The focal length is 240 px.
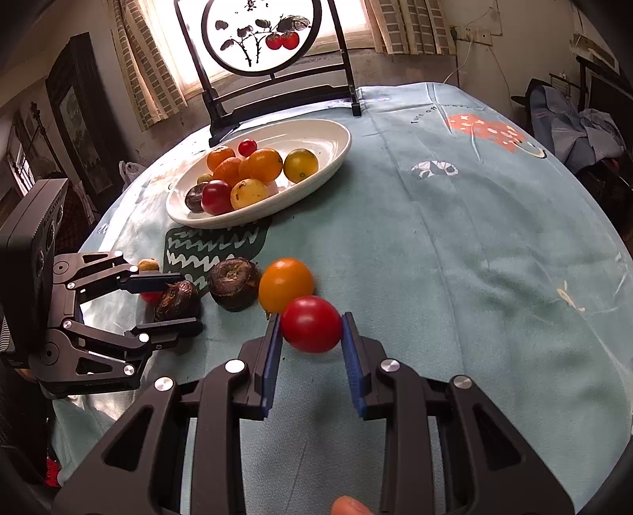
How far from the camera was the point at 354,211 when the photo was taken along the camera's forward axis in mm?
215

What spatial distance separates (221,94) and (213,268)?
4.081ft

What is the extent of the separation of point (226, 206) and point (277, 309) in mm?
150

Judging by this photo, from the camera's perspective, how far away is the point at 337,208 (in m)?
0.223

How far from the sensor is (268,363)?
0.263 ft

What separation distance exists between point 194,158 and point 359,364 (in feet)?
1.795

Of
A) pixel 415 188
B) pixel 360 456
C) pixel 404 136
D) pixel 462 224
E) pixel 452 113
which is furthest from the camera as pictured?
pixel 452 113

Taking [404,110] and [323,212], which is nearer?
[323,212]

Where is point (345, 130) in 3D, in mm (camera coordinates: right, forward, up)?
(40, 277, 161)

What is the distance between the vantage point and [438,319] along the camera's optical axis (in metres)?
0.130

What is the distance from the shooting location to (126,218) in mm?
373

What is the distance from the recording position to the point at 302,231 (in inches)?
8.35

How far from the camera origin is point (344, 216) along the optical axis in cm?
21.3

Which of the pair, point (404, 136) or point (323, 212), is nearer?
point (323, 212)

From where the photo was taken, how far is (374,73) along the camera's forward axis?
0.846 m

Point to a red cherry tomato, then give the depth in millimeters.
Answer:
(312, 324), 107 millimeters

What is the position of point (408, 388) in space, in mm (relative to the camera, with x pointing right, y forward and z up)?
(29, 63, -40)

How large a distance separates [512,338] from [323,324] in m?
0.113
